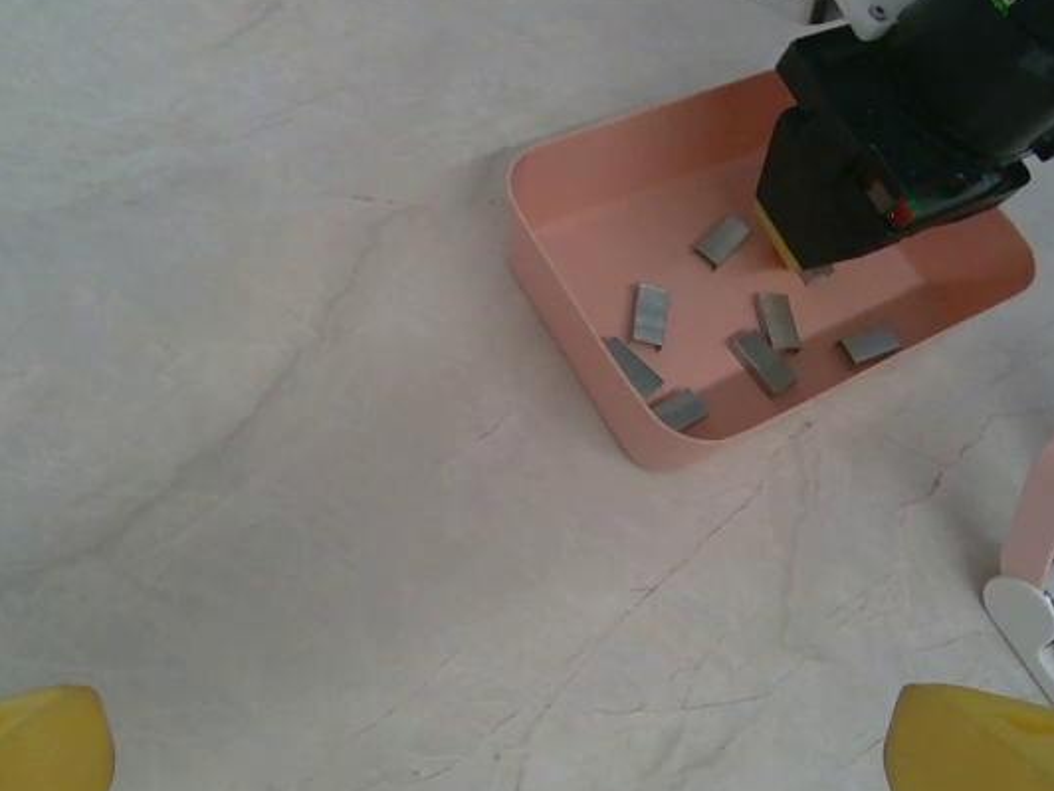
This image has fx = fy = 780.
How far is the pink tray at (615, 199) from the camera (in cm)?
31.2
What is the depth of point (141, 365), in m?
0.28
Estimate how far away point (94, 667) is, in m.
0.24
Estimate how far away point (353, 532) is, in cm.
26.5
